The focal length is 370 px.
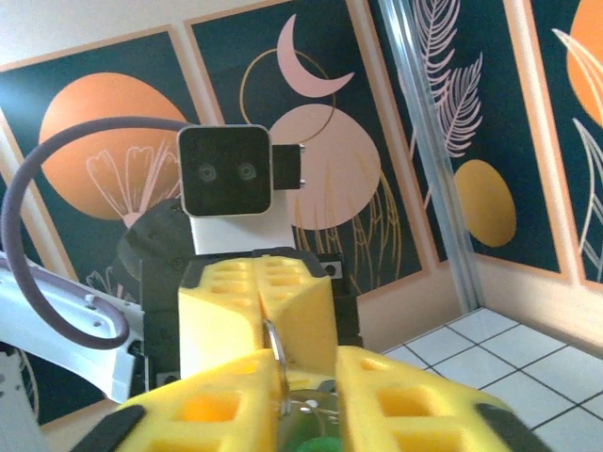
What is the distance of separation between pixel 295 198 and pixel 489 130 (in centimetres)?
37.5

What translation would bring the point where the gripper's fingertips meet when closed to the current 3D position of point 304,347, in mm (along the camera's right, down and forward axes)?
(-1, -1, 13)

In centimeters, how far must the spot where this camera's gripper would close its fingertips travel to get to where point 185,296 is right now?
4.5

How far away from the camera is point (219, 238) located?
0.186 m

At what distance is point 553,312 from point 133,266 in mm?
695

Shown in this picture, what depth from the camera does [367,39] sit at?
2.470 ft

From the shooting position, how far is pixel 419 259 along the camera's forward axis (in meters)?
0.828

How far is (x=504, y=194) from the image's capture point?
666 mm

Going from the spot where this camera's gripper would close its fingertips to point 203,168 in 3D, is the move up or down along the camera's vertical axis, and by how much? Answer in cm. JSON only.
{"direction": "up", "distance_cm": 6.2}

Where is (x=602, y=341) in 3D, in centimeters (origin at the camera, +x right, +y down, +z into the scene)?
(46.7, 17.3, 57.1)

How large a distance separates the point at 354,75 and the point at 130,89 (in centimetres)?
43.1

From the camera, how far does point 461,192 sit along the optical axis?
2.580ft

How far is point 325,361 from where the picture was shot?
0.367 ft

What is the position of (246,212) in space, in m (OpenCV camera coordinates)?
(-0.026, -0.008, 0.177)

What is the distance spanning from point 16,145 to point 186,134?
652 mm

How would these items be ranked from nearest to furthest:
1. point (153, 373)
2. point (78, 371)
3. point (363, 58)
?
point (153, 373) → point (78, 371) → point (363, 58)

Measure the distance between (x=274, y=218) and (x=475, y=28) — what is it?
599 millimetres

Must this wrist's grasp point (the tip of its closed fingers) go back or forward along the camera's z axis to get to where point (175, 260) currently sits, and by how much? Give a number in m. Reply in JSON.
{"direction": "forward", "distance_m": 0.077}

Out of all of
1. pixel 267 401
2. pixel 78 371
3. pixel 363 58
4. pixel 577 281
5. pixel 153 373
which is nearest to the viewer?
pixel 267 401

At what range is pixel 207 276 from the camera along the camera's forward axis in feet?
0.433

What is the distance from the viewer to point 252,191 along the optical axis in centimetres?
17.6

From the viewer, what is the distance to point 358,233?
2.604 ft

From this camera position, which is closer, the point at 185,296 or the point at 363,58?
the point at 185,296

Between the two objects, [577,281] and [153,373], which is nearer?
[153,373]

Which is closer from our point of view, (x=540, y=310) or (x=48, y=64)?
(x=48, y=64)

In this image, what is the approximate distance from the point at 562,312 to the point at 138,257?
68.5 cm

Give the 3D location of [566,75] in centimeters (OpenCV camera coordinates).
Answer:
(35.0, -20.3, 48.6)
